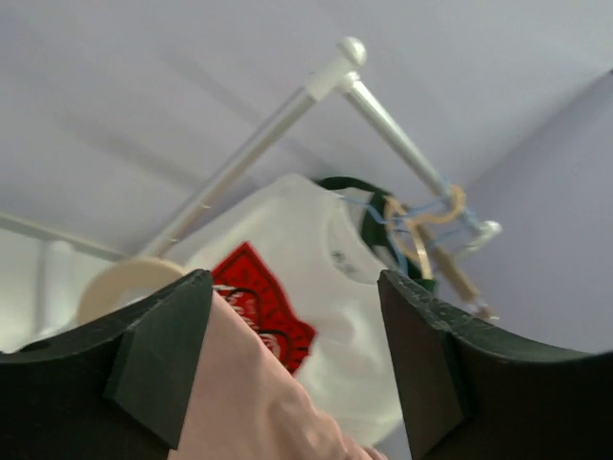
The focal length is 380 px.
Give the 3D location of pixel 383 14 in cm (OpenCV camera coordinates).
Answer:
(11.5, -34.0, 57.3)

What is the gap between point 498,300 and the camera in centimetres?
78.6

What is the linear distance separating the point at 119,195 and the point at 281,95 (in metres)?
0.325

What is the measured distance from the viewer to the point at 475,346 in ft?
0.231

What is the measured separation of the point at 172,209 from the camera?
698mm

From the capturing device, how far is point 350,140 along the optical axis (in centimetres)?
71.9

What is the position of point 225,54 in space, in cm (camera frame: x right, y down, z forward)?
(-12.2, -26.3, 54.2)

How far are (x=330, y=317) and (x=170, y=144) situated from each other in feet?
1.240

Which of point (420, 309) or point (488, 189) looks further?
point (488, 189)

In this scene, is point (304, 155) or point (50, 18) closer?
point (50, 18)

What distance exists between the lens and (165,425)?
103mm

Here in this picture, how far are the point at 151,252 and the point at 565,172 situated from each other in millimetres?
816

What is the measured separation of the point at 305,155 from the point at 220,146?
159 millimetres

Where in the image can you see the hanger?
[120,286]

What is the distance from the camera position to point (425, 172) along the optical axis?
494 mm

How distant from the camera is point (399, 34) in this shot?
1.978ft

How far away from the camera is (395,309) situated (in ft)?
0.416
